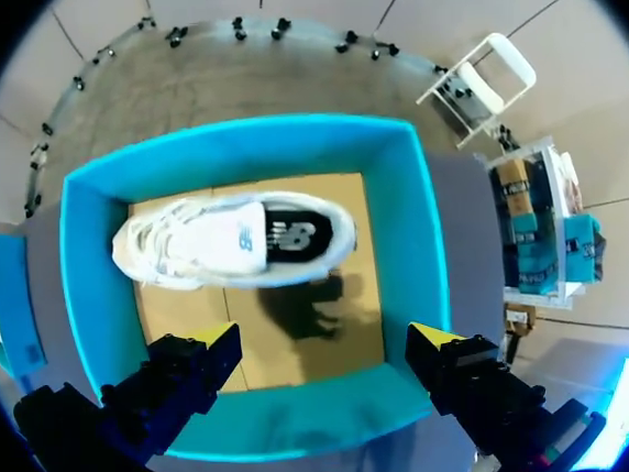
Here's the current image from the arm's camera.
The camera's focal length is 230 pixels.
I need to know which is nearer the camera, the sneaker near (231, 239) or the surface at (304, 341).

The sneaker near (231, 239).

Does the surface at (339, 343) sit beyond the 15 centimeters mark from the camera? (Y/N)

Y.

